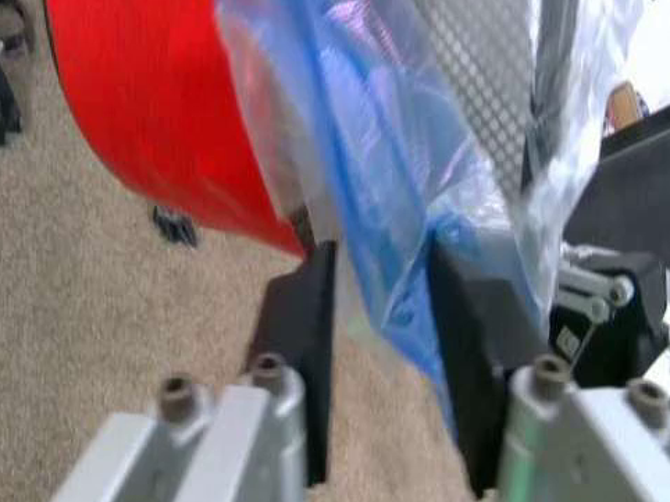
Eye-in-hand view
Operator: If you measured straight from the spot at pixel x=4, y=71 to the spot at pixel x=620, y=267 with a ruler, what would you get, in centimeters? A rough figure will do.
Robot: 48
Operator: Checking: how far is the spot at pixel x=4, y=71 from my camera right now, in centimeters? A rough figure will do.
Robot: 40
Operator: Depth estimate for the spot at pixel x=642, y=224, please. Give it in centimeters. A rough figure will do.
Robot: 67
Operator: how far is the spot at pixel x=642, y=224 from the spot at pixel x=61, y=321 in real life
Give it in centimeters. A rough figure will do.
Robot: 76
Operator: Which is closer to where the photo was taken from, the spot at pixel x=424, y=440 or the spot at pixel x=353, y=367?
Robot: spot at pixel x=353, y=367
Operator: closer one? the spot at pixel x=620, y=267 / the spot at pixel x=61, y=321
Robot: spot at pixel x=620, y=267
